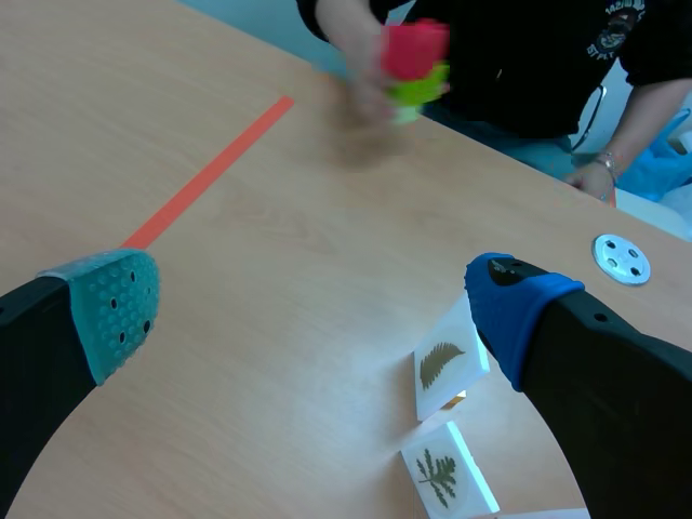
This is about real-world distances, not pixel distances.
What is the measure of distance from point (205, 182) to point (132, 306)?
1.228 feet

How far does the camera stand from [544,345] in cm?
9.2

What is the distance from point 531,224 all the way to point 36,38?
662mm

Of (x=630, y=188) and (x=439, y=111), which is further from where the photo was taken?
(x=630, y=188)

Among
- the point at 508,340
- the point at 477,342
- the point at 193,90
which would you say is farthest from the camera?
the point at 193,90

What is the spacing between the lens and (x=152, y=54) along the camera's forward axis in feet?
1.81

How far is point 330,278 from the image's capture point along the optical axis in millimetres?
417

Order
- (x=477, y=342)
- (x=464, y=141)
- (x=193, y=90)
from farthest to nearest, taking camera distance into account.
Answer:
(x=464, y=141) > (x=193, y=90) > (x=477, y=342)

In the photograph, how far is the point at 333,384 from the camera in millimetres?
358

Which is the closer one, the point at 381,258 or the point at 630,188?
the point at 381,258

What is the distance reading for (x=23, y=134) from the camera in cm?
43.5

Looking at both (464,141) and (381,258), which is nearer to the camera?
(381,258)

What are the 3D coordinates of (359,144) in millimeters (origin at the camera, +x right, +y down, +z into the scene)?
(8, -144, 540)

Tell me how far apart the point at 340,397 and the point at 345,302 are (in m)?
0.09

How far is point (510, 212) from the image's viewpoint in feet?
1.74

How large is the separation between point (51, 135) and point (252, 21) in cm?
75.4

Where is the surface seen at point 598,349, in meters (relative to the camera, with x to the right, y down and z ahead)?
(0.044, 0.017, 0.076)

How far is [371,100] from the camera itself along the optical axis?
0.47 metres

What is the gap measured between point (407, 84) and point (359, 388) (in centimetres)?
30.3

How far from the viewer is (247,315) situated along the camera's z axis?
1.235 feet

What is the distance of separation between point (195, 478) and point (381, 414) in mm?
149

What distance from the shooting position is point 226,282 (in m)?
0.39

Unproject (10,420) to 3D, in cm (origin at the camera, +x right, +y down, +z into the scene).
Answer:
(-6.0, 2.8, 7.2)
